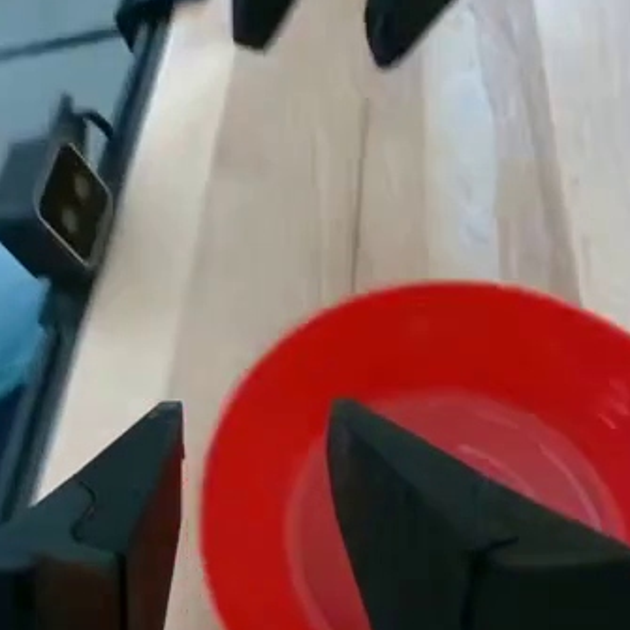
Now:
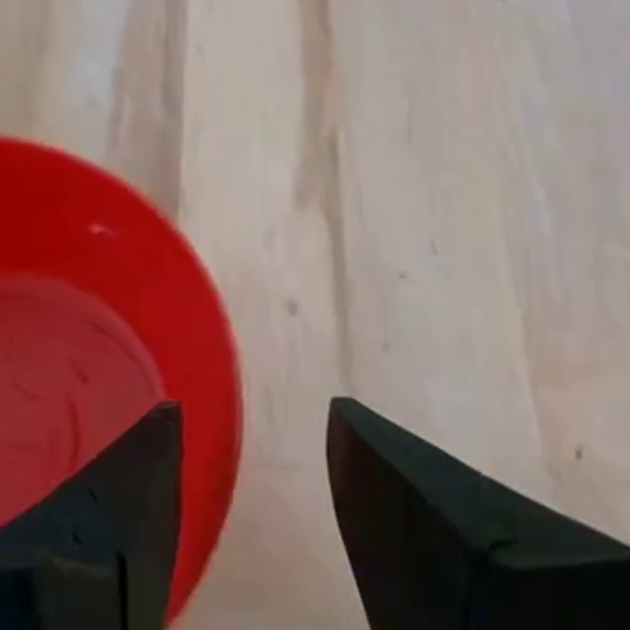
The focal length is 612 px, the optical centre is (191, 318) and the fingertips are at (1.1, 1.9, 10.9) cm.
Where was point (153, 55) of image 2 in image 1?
[530, 191]
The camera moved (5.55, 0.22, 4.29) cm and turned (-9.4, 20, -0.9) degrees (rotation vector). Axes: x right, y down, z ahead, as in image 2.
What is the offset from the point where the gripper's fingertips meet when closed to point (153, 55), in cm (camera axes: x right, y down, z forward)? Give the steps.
Same point in image 1: (530, 191)
Lens distortion: small
Corrected for the turn = (530, 191) rotated by (9.4, -20, 0.9) degrees = (299, 106)
Parallax in x = 299 − 153 = 146 px
Pixels from centre = 299 − 191 = 108 px
Depth = (focal length × move right − pixels from centre × move ahead) / parallax = (612 × 5.55 − 108 × 4.29) / 146 = (3396.6 − 463.32) / 146 = 2933.28 / 146 = 20.1 cm
Right of the camera = (x − centre x) × depth / focal length = (153 − 191) × 20.1 / 612 = -1.2 cm
Down from the camera = (y − centre y) × depth / focal length = (55 − 318) × 20.1 / 612 = -8.6 cm
Offset = (right, down, depth) − fingertips = (-1.2, -8.6, 20.1) − (1.1, 1.9, 10.9) = (-2.3, -10.5, 9.2) cm
Would closing now pinch that exact spot? no
